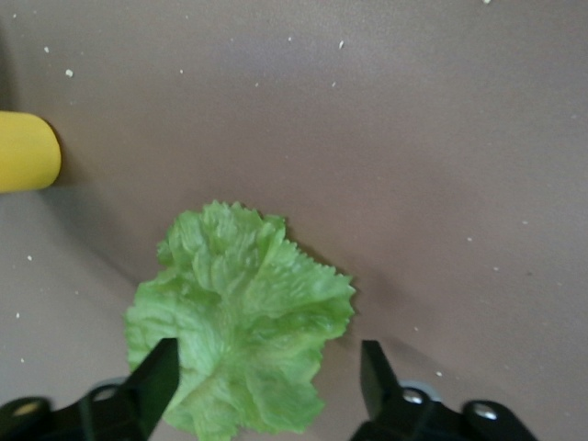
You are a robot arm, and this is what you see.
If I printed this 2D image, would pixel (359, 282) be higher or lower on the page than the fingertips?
higher

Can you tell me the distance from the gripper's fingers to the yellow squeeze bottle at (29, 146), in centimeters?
about 18.4 centimeters

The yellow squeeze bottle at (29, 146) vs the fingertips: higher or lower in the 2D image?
higher

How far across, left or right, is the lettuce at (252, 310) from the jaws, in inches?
left 0.4 inches

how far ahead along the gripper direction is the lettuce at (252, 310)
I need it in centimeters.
about 1.4 centimeters

